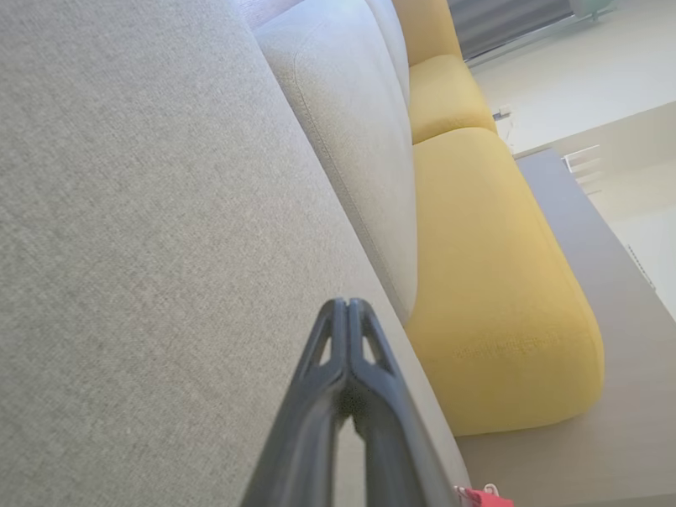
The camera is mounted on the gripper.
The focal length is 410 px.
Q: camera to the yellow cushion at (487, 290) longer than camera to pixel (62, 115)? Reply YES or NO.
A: YES.
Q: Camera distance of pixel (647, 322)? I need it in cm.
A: 98.9
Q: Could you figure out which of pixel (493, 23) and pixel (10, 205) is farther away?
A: pixel (493, 23)
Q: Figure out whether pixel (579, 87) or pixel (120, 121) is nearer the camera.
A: pixel (120, 121)
